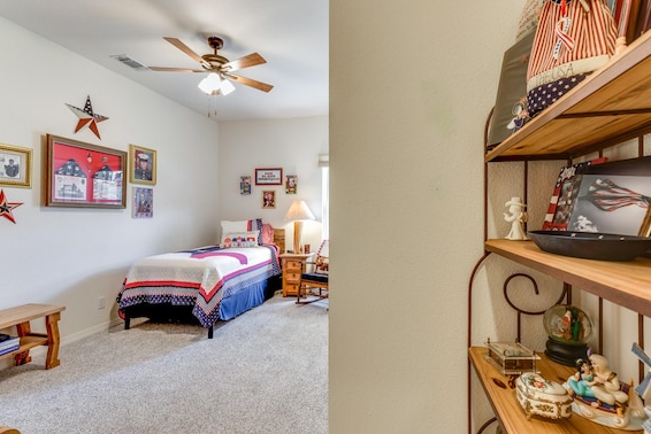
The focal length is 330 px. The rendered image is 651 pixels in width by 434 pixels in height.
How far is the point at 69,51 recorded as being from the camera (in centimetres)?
305

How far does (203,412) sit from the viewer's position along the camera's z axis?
2027 millimetres

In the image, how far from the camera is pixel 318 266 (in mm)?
4400

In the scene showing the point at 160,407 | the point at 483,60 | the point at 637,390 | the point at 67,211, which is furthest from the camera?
the point at 67,211

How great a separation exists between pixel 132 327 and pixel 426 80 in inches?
150

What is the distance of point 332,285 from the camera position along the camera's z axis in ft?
3.60

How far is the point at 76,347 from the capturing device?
9.81 ft

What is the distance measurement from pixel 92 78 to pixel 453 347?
400 centimetres

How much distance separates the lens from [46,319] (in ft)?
8.44

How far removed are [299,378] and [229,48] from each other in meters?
2.94

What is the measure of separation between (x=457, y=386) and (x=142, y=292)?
3236mm

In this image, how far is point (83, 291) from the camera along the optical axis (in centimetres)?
325

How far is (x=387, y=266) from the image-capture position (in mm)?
1044

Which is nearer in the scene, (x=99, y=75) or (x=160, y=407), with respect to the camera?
(x=160, y=407)

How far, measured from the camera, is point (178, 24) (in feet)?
8.60

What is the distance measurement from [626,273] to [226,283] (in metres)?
3.27

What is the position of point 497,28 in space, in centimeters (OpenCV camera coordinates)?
(52, -57, 97)

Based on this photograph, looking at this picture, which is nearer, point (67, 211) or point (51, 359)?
point (51, 359)

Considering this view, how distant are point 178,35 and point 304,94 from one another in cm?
172

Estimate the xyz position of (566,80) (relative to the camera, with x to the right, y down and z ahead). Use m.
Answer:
(0.42, -0.24, 0.56)

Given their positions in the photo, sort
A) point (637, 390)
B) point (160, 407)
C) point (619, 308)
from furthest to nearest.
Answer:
point (160, 407) → point (619, 308) → point (637, 390)

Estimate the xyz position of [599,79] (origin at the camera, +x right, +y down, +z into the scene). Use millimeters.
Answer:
(342, -171, 401)

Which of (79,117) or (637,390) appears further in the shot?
(79,117)
